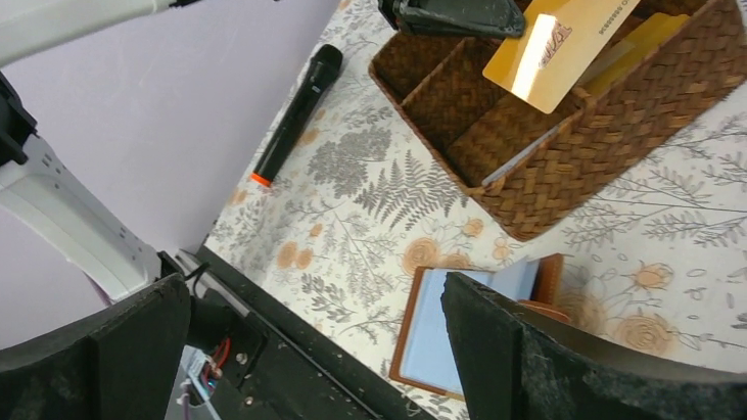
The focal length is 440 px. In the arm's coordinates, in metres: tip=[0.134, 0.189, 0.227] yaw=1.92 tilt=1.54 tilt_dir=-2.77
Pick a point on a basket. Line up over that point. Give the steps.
Basket: at (474, 124)
Spot straight below the gripper: (573, 411)
Error right in the picture ≈ -0.001 m
Error up in the picture ≈ 0.275 m
Picture right, in the arm's axes = (cos(yaw), sin(yaw)) = (cos(1.92), sin(1.92)) = (-0.342, 0.940)
Picture up, in the arm's axes = (-sin(yaw), cos(yaw)) = (-0.940, -0.342)
Move = error right · picture right + error up · picture up = -0.001 · (-0.342, 0.940) + 0.275 · (-0.940, -0.342) = (-0.258, -0.095) m
Target = tip + move = (0.134, 0.189) + (-0.258, -0.095) = (-0.124, 0.094) m
Length of the move = √((-0.258)² + (-0.095)²) = 0.275 m
Lined up to begin with (within 0.02 m)? 0.275 ≥ 0.02, so no
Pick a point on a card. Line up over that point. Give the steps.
Card: at (579, 9)
Spot straight below the gripper: (573, 411)
Error right in the picture ≈ 0.113 m
Error up in the picture ≈ 0.200 m
Picture right, in the arm's axes = (cos(yaw), sin(yaw)) = (cos(1.92), sin(1.92)) = (-0.342, 0.940)
Picture up, in the arm's axes = (-sin(yaw), cos(yaw)) = (-0.940, -0.342)
Move = error right · picture right + error up · picture up = 0.113 · (-0.342, 0.940) + 0.200 · (-0.940, -0.342) = (-0.227, 0.038) m
Target = tip + move = (0.134, 0.189) + (-0.227, 0.038) = (-0.093, 0.227) m
Length of the move = √((-0.227)² + 0.038²) = 0.230 m
Lined up to begin with (within 0.02 m)? 0.230 ≥ 0.02, so no
